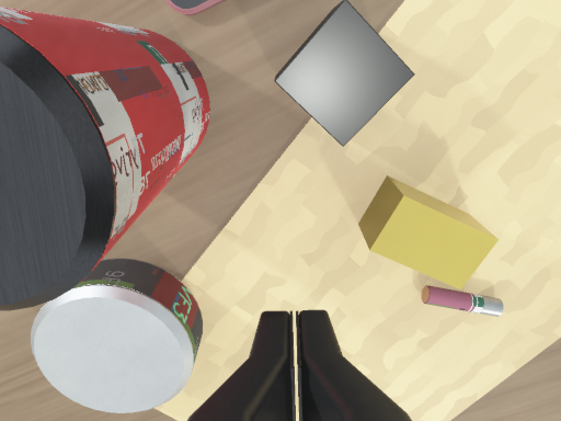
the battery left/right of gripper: Right
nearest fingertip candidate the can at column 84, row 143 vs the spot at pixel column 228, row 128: The can at column 84, row 143
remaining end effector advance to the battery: 91 mm
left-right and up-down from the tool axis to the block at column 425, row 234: 61 mm right / 8 mm up
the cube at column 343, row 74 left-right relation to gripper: Right
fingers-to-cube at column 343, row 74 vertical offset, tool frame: 78 mm up
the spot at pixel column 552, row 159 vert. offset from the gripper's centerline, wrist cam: 37 mm up
